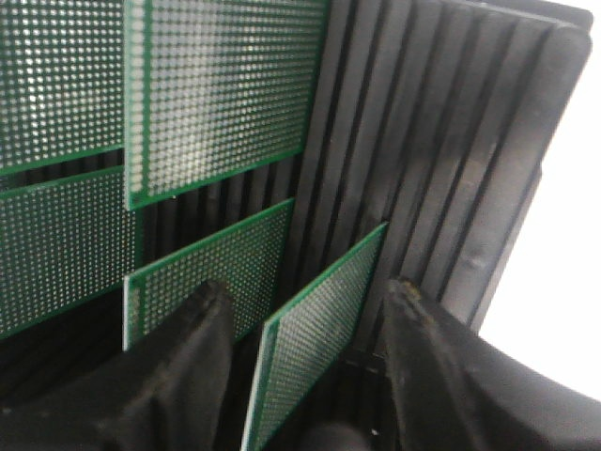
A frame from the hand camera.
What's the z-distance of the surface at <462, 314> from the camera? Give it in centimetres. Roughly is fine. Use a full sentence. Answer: The surface at <462, 314> appears at a camera distance of 18 cm.
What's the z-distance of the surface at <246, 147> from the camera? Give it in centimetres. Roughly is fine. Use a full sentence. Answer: The surface at <246, 147> appears at a camera distance of 15 cm.
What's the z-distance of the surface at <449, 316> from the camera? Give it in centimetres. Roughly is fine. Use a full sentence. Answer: The surface at <449, 316> appears at a camera distance of 10 cm.
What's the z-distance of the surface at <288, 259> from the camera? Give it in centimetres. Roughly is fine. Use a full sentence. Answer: The surface at <288, 259> appears at a camera distance of 19 cm.
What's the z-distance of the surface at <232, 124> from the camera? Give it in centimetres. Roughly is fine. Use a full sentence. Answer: The surface at <232, 124> appears at a camera distance of 14 cm.
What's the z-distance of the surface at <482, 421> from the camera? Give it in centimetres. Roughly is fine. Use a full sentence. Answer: The surface at <482, 421> appears at a camera distance of 7 cm.
